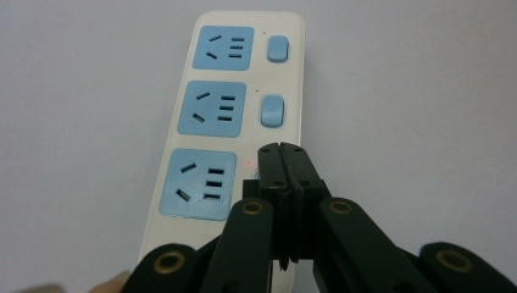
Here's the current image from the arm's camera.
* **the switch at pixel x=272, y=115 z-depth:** 5.5 in
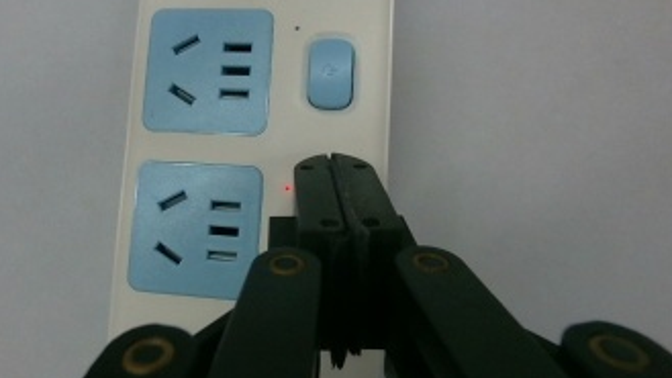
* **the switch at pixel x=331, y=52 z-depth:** 4.5 in
